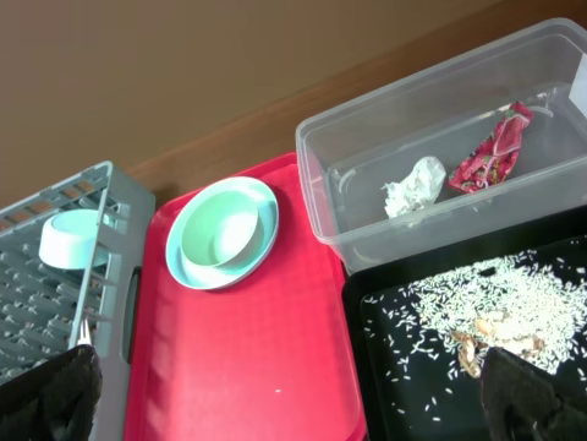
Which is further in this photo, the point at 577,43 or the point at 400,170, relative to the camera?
the point at 400,170

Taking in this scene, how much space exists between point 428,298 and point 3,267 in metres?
0.721

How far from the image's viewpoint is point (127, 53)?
615 mm

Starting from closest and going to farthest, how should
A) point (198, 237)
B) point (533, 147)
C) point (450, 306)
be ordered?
point (450, 306)
point (533, 147)
point (198, 237)

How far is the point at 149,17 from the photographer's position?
0.578 metres

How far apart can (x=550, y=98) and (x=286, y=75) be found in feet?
1.291

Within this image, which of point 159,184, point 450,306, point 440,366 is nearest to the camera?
point 440,366

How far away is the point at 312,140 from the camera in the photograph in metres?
0.497

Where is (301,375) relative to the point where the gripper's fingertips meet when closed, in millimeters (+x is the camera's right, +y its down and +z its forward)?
(10, 133, 335)

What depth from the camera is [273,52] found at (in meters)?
0.644

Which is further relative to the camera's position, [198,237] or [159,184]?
[159,184]

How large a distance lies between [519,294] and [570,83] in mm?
251

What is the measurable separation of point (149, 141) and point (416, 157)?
1.636 ft

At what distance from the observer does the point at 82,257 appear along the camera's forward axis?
561mm

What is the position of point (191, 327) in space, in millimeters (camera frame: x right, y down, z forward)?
(-135, 141, 521)

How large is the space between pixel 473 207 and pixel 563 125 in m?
0.204

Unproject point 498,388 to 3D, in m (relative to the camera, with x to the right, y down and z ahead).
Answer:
(0.045, 0.037, 0.087)

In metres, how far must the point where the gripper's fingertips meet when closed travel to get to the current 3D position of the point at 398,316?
0.352

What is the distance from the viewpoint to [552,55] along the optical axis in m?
0.448

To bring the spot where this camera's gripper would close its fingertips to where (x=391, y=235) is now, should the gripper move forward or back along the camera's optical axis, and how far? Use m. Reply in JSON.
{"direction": "forward", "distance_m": 0.295}

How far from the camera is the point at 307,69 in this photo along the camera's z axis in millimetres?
675

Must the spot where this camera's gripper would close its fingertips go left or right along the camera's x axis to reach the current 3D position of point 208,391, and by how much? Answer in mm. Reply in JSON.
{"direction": "left", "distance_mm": 99}

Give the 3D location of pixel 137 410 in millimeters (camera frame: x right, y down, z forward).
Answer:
(-192, 234, 484)

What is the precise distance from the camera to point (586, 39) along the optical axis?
397 mm

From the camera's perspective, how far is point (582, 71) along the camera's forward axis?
0.416 m

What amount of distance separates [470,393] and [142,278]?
0.453 metres

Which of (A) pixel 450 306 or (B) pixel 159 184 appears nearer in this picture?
(A) pixel 450 306
